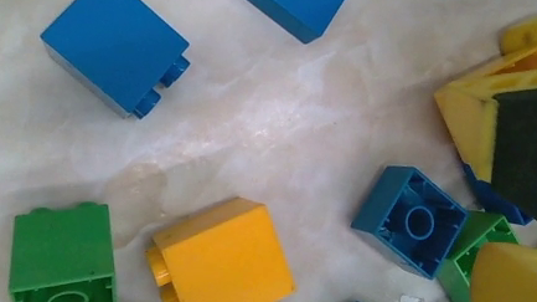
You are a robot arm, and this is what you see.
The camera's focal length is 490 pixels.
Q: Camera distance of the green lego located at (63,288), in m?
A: 0.155 m from the camera.
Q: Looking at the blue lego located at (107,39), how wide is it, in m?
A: 0.039 m
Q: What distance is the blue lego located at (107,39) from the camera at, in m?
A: Looks like 0.162 m.
